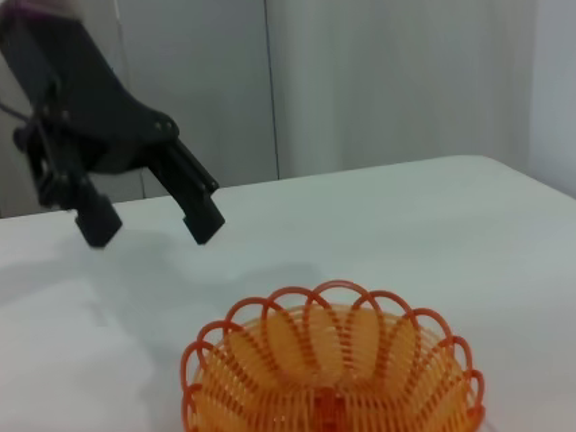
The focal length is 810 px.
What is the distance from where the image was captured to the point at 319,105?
1688 mm

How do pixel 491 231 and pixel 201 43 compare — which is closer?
pixel 491 231

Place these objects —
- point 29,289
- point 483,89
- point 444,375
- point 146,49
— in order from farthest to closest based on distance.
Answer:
point 146,49 → point 483,89 → point 29,289 → point 444,375

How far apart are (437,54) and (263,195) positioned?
46.2cm

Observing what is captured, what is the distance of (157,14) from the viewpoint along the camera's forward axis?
73.94 inches

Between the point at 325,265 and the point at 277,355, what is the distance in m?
0.196

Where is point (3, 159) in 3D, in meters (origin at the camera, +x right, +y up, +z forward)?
(-0.646, 0.127, 1.875)

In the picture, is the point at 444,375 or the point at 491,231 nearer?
the point at 444,375

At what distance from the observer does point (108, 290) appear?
59.9 cm

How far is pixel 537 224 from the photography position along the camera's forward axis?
0.691 metres

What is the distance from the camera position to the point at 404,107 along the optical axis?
4.146 ft

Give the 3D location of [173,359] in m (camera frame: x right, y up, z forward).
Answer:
(-0.071, -0.089, 0.505)

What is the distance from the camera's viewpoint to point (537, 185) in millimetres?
782

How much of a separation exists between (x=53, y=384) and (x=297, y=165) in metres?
1.465

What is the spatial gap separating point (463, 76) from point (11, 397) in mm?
757

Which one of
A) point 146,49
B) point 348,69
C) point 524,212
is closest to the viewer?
point 524,212

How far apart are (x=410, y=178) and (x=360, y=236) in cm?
16.2

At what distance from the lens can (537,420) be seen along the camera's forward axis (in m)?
0.437

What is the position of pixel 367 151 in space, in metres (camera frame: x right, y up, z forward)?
(0.143, 0.115, 1.459)

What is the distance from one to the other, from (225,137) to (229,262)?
1413 mm

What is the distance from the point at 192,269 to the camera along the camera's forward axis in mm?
628

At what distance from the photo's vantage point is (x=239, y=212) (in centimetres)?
74.1

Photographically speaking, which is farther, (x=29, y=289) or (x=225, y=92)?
(x=225, y=92)
